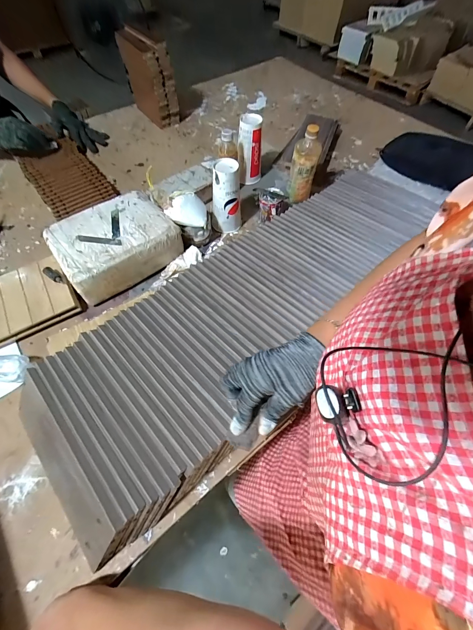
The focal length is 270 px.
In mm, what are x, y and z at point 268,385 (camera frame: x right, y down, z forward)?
(38, 84, 323)

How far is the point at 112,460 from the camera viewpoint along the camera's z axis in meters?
0.380

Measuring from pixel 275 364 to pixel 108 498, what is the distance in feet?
0.912

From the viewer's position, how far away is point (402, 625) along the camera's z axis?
5.46 inches

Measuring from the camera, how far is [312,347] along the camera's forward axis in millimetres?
338

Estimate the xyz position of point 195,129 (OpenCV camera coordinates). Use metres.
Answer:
(-0.157, -0.714, 1.049)

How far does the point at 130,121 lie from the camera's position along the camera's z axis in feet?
3.386

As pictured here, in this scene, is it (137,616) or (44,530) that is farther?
(44,530)

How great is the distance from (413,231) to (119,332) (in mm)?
639

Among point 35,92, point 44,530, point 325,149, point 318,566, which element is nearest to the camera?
point 318,566

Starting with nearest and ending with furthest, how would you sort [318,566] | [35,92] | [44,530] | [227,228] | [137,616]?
[137,616] → [318,566] → [44,530] → [227,228] → [35,92]

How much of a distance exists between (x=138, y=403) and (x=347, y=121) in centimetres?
126.0

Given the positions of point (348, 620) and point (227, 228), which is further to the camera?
point (227, 228)

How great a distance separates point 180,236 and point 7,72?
953 mm

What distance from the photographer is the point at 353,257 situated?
57.0 cm

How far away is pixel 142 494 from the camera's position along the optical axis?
351 mm

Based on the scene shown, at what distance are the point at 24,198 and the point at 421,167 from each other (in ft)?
3.672

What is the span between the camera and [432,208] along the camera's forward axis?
63.4 cm

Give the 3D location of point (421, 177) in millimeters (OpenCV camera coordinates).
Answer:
(472, -352, 693)

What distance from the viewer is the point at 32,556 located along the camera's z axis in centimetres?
39.5

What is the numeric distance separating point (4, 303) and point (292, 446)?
0.686 m

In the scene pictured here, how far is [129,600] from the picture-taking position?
0.926ft

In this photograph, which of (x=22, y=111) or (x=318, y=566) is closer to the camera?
(x=318, y=566)
